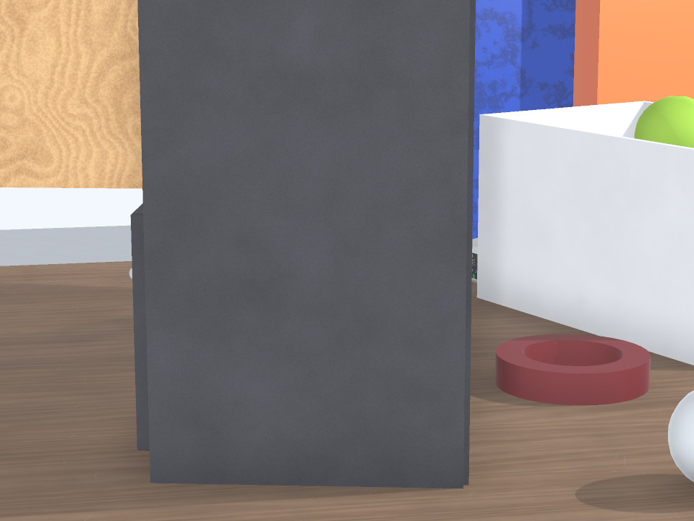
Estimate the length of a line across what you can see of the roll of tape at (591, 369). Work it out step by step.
Real span ≈ 11.3 cm
Opposite edges: (495, 369), (649, 369)
Span in pixels = 649 - 495 = 154 px
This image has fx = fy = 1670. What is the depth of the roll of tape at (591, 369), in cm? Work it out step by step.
Depth = focal length * real span / span in pixels = 1670 * 11.3 / 154 = 122.5 cm
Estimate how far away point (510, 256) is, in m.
1.502
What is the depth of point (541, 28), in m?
3.359
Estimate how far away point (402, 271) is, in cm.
101.3
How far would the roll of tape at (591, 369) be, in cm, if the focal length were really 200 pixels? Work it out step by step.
Depth = focal length * real span / span in pixels = 200 * 11.3 / 154 = 14.7 cm
